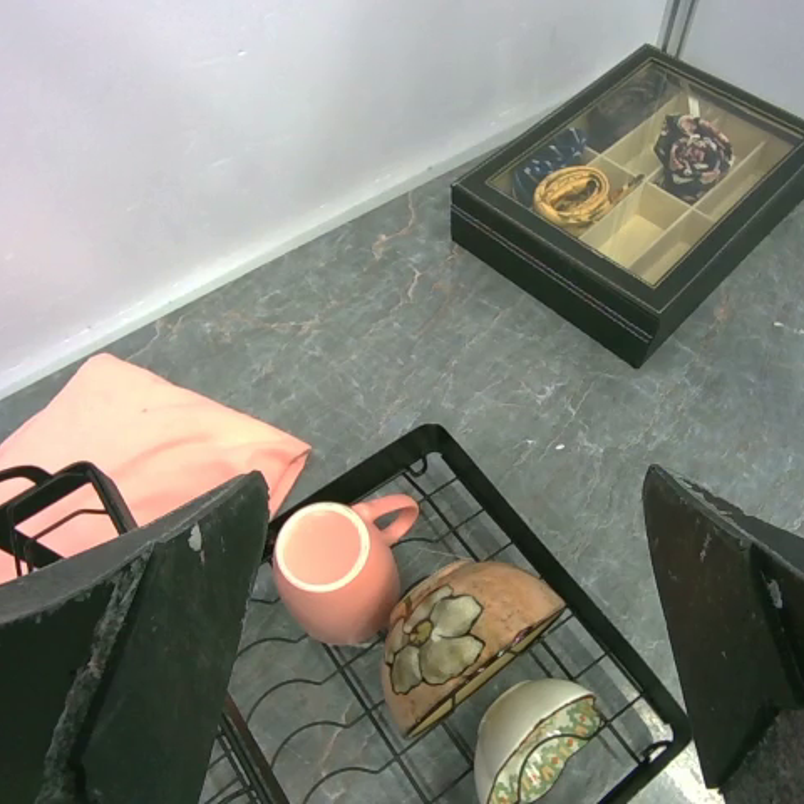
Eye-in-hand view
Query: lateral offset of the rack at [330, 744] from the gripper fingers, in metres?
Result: 0.088 metres left.
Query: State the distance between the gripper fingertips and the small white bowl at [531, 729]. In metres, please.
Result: Approx. 0.294 metres.
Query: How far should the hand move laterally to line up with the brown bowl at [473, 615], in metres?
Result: 0.008 metres right.
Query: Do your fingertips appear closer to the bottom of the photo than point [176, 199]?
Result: Yes.
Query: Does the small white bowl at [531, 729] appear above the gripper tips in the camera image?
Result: No.
